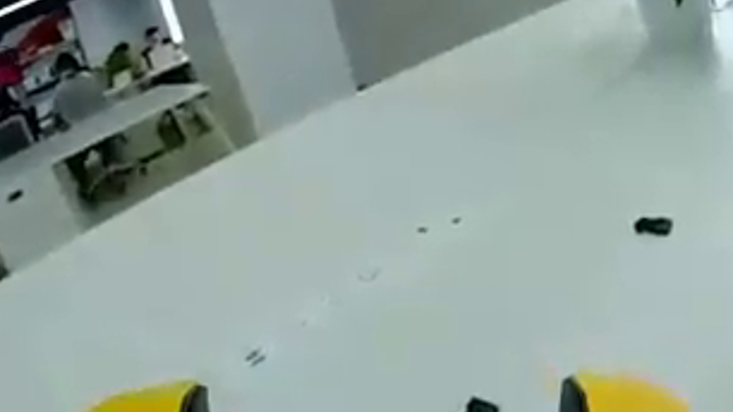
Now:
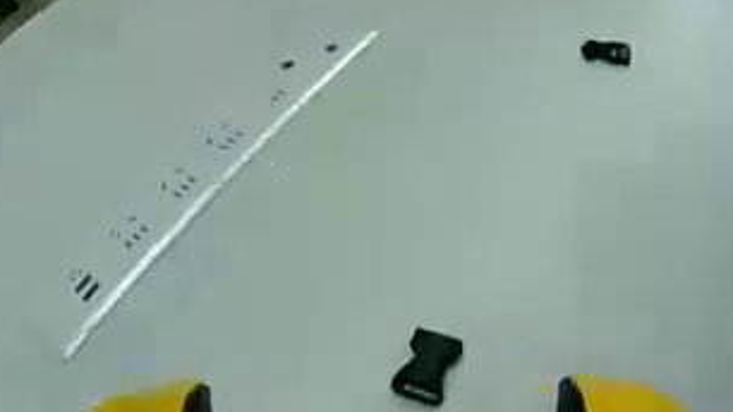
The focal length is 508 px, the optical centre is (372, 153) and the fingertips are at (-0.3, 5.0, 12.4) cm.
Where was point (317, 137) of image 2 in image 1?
[413, 285]
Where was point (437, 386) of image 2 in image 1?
out of view
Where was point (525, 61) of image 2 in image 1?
[596, 227]
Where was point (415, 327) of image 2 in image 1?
[470, 396]
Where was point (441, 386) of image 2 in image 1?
out of view
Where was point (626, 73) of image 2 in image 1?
[669, 240]
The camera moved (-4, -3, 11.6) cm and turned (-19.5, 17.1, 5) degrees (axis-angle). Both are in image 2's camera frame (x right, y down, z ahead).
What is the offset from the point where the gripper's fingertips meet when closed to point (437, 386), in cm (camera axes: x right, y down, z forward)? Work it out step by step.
Match in image 1: out of view, so can't triangulate
Depth ≈ 17.7 cm
Right of the camera ≈ 2.4 cm
Down from the camera ≈ 8.8 cm
Offset = (right, down, depth) − fingertips = (2.4, 8.8, 17.7) − (-0.3, 5.0, 12.4) = (2.7, 3.8, 5.3) cm
Between the fingers? no
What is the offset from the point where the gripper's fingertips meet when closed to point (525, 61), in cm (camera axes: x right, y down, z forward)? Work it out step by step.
Match in image 1: (596, 227)
Lens distortion: too large to triangulate
Depth ≈ 31.2 cm
Right of the camera ≈ 9.8 cm
Down from the camera ≈ -5.9 cm
Offset = (right, down, depth) − fingertips = (9.8, -5.9, 31.2) − (-0.3, 5.0, 12.4) = (10.1, -10.9, 18.8) cm
Between the fingers? no
